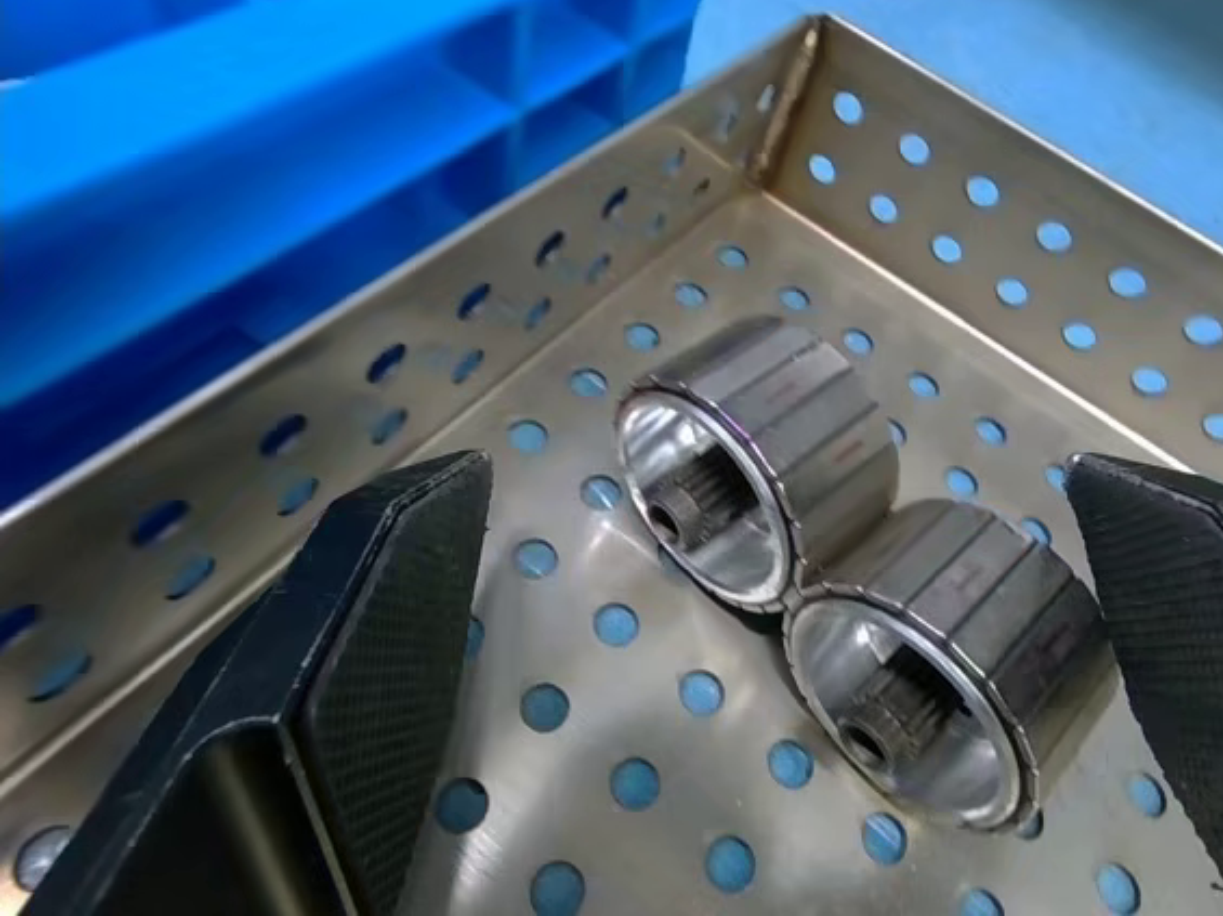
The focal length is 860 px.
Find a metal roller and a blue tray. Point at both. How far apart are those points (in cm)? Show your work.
Metal roller: pixel (949, 655), depth ≈ 9.2 cm
Blue tray: pixel (252, 113), depth ≈ 7.9 cm
Gap across the image ≈ 8.8 cm
Depth gap = 9.2 − 7.9 = 1.3 cm
Straight-line distance = √(gap across the image² + depth gap²) = √(8.8² + 1.3²) = 8.9 cm
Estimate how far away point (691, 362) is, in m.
0.110
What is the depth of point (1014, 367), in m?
0.165
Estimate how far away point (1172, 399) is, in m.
0.156
